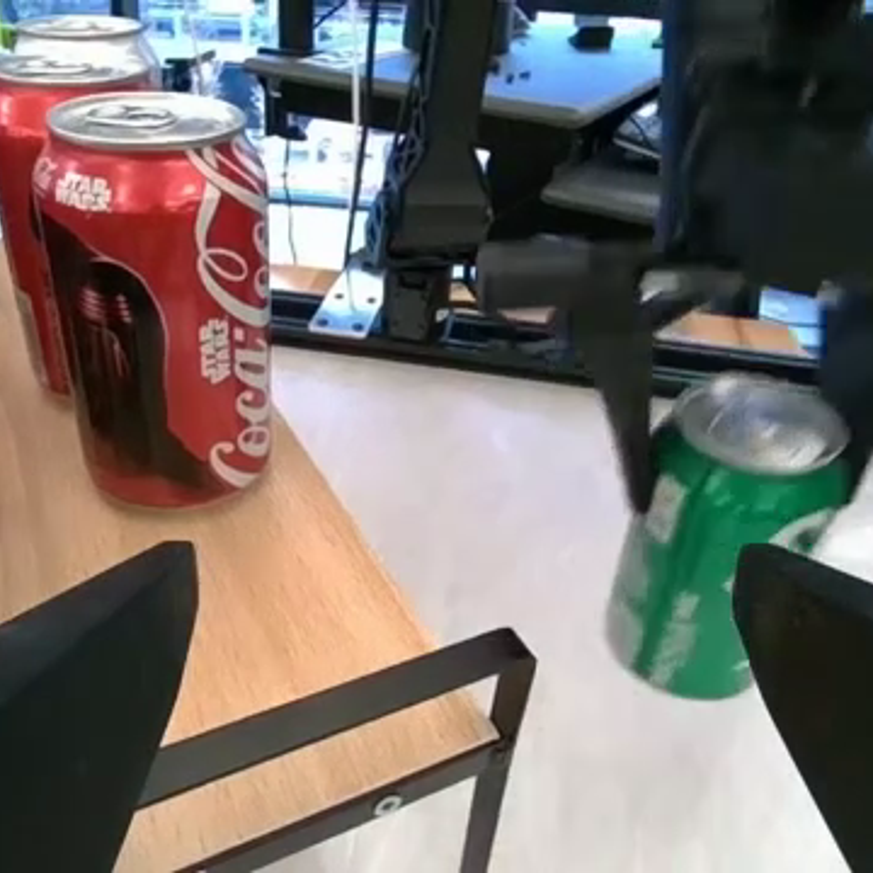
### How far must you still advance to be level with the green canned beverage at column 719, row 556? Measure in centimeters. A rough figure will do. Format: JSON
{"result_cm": 15}

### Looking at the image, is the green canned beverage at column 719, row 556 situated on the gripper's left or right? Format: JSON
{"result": "right"}

